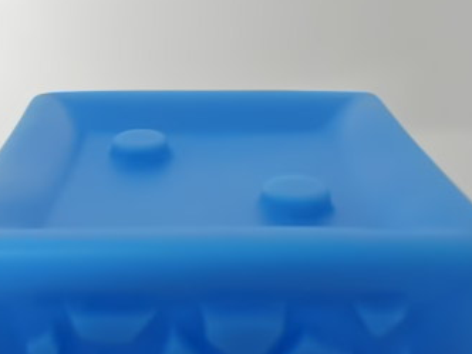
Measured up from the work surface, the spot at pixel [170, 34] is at 0.0 centimetres.
